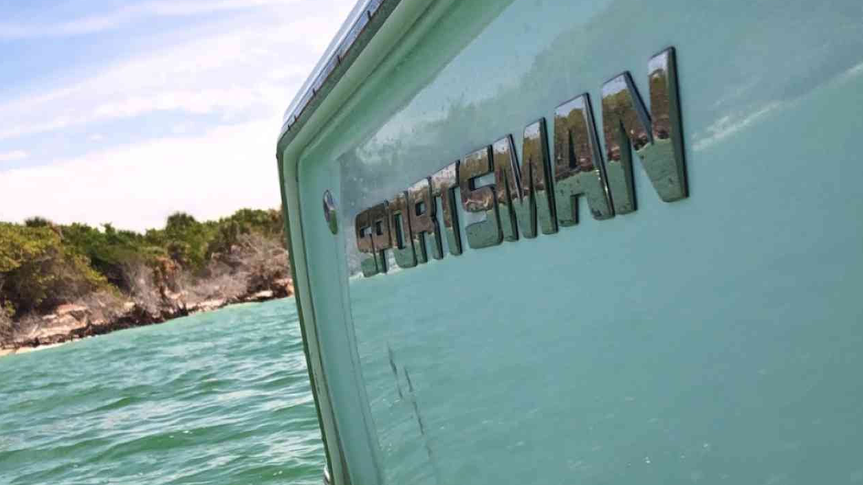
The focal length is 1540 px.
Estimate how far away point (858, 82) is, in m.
1.091
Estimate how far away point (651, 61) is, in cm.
120.7
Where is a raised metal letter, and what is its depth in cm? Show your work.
Location: (645, 133)
Edges: (635, 207), (653, 57)
Size in pixels = sqrt((653 - 635)**2 + (207 - 57)**2) = 151 px
Physical size ~ 12.0 cm
Depth = focal length * physical size / size in pixels = 1540 * 12.0 / 151 = 122.4 cm
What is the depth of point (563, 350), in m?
1.394
